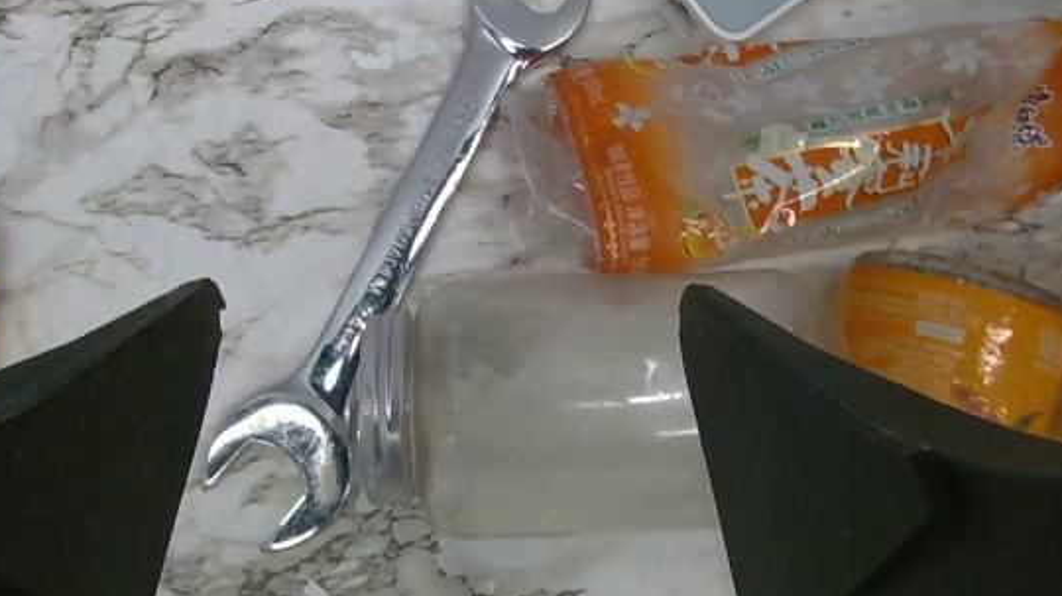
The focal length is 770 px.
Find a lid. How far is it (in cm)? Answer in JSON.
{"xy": [380, 416], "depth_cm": 19.7}
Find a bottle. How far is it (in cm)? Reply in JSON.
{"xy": [524, 406], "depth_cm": 20.2}
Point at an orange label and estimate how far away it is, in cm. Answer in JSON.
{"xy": [982, 351], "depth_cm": 20.2}
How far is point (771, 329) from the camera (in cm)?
11.7
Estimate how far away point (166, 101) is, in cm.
27.4
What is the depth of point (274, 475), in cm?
25.1
